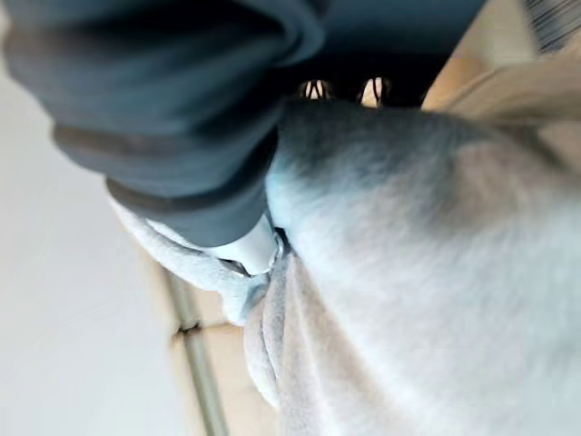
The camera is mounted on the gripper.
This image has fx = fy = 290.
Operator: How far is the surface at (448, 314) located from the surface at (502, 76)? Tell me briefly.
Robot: I'd say 8.3 centimetres.
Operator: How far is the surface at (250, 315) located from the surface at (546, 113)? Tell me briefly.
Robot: I'd say 12.5 centimetres.
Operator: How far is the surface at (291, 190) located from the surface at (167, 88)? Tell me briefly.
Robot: I'd say 4.5 centimetres.
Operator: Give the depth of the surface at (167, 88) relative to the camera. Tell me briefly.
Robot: That's 4.5 centimetres.
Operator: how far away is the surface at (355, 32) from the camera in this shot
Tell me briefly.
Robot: The surface at (355, 32) sits about 6.1 centimetres away.
